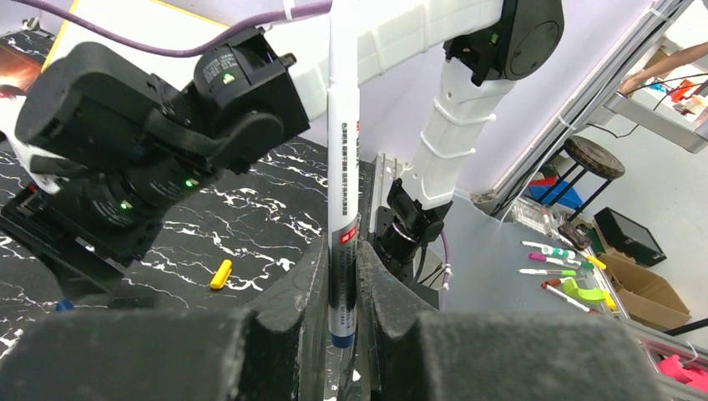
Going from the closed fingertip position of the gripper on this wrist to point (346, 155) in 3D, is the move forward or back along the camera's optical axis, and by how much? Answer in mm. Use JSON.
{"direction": "back", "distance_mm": 35}

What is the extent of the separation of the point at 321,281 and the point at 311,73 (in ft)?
0.615

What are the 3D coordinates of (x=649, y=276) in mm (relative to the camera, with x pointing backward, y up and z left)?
(-2007, -407, -1704)

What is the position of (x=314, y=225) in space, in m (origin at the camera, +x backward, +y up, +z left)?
(-0.584, -0.036, 0.054)

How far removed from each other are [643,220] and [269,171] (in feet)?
8.621

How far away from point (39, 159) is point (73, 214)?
0.045 metres

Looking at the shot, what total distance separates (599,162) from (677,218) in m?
0.877

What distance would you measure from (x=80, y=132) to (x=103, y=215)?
94mm

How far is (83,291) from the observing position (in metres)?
0.322

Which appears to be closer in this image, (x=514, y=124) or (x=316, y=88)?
(x=316, y=88)

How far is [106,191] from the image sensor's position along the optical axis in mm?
267

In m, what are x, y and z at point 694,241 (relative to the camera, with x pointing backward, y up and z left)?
(-2.035, -0.217, -1.978)

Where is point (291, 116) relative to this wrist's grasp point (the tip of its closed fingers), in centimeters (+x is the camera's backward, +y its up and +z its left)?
(-11.3, 8.2, 3.9)

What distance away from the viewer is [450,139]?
0.411 m

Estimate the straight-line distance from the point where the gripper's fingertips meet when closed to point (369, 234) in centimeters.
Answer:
47.2

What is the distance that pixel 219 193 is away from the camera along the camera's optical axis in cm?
55.8

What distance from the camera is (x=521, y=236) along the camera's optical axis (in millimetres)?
796

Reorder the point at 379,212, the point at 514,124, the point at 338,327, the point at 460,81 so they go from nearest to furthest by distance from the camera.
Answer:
the point at 338,327, the point at 460,81, the point at 379,212, the point at 514,124

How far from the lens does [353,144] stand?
0.114 m

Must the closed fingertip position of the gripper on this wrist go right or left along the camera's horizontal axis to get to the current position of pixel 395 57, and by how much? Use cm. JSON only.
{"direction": "right", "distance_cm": 3.9}

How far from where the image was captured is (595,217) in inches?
88.66

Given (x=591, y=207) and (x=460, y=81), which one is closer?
(x=460, y=81)

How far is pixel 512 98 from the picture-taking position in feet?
2.317

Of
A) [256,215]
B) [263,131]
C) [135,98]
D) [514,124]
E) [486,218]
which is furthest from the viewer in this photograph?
[486,218]

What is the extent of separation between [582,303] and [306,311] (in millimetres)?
799

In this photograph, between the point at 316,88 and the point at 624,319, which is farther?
the point at 624,319

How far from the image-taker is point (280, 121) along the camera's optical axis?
0.251 metres
